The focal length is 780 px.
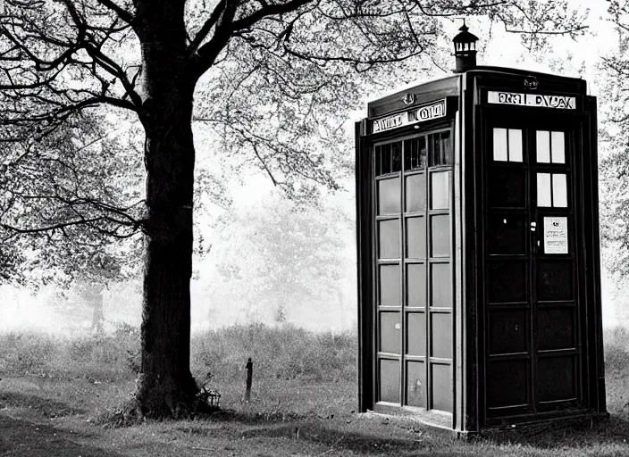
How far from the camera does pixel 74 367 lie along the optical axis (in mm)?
18172

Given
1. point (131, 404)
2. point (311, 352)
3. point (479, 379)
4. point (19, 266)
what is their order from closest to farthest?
1. point (479, 379)
2. point (131, 404)
3. point (19, 266)
4. point (311, 352)

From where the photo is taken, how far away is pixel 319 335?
2134cm

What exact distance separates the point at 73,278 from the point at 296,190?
6451 mm

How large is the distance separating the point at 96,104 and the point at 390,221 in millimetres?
7352

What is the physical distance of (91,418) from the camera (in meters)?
11.4

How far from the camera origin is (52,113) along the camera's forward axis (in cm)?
1205

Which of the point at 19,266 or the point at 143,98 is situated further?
the point at 19,266

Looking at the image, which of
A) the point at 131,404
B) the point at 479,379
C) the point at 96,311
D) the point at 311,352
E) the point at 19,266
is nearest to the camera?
the point at 479,379

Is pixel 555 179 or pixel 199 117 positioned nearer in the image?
pixel 555 179

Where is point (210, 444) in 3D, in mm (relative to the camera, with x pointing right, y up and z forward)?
(-1198, -2484, 9016)

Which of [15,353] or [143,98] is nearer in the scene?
[143,98]

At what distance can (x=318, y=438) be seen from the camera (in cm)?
924

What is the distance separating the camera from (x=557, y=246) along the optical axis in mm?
9859

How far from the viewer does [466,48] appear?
32.8 ft

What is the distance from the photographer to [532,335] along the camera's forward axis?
9625 mm

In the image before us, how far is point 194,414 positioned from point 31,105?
6.89 m

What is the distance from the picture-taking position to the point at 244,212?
43719mm

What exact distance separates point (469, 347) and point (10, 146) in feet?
30.3

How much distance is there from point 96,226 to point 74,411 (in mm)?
2983

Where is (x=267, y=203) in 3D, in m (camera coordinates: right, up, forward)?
(-2.64, 1.38, 44.09)

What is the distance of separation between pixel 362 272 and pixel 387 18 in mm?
7600

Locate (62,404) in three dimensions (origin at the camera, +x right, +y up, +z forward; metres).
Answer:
(-4.21, -2.94, 13.05)
